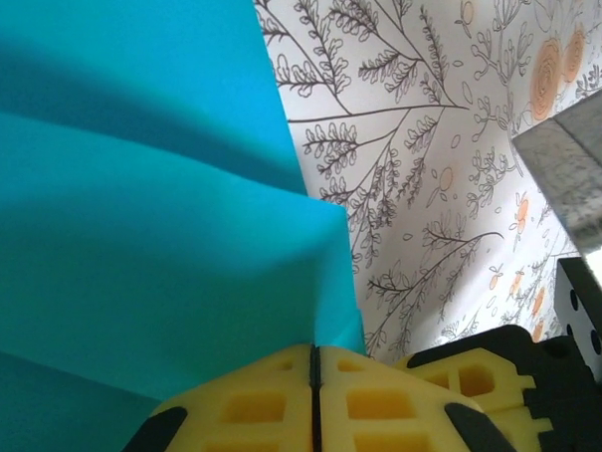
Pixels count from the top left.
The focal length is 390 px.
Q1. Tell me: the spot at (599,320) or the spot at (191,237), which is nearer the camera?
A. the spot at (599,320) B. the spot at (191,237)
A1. B

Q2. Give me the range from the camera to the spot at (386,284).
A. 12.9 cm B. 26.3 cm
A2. A

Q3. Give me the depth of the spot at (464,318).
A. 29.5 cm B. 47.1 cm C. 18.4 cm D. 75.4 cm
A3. C

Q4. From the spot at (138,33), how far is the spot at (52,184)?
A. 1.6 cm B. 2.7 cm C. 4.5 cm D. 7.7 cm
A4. B

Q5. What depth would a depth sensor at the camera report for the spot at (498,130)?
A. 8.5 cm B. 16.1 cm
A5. B

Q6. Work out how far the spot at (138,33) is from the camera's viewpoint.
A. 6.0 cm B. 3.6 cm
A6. A

